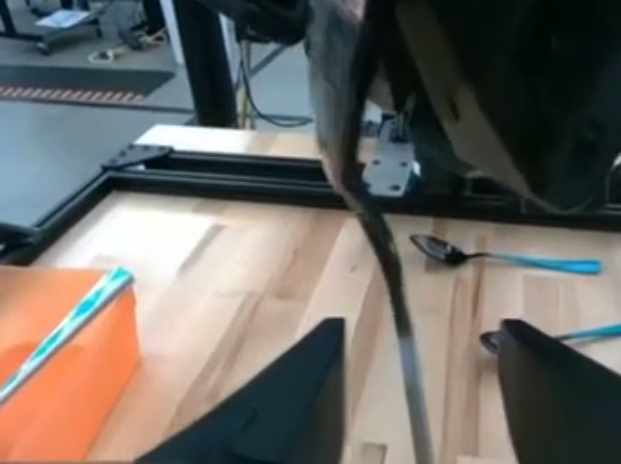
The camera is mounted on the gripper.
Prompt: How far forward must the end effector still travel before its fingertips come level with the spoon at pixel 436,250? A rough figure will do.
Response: 40 centimetres more.

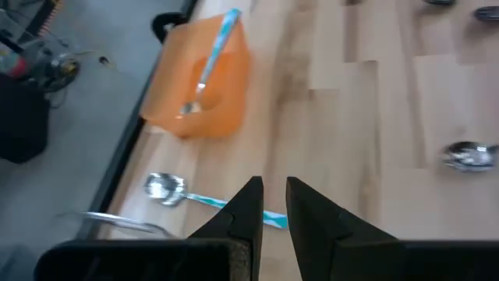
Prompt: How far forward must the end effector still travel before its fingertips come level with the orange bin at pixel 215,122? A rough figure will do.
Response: 22 centimetres more.

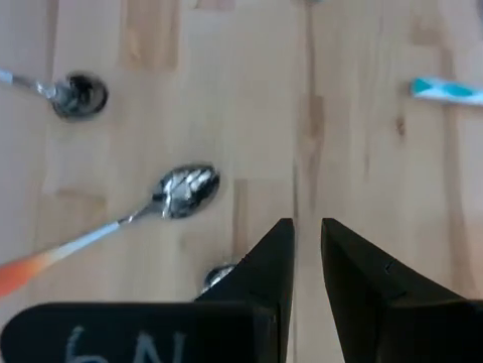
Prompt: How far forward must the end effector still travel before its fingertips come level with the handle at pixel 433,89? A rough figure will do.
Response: 16 centimetres more.

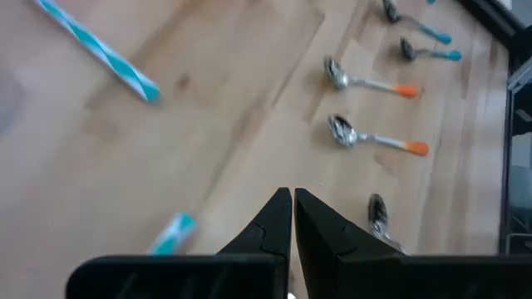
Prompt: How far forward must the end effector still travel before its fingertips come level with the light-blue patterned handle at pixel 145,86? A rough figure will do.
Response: 13 centimetres more.

